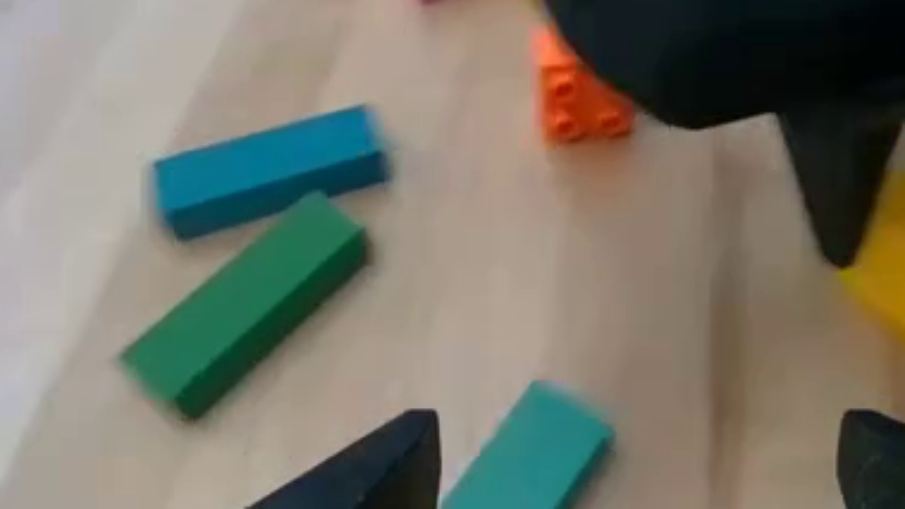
Looking at the green bar seen at (235, 316), how wide is it? Use a full sentence.
Answer:
The breadth of the green bar seen at (235, 316) is about 0.026 meters.
Could you tell me how long the green bar seen at (235, 316) is in the real world? Use a full sentence.
Answer:
At full length, the green bar seen at (235, 316) measures close to 0.073 meters.
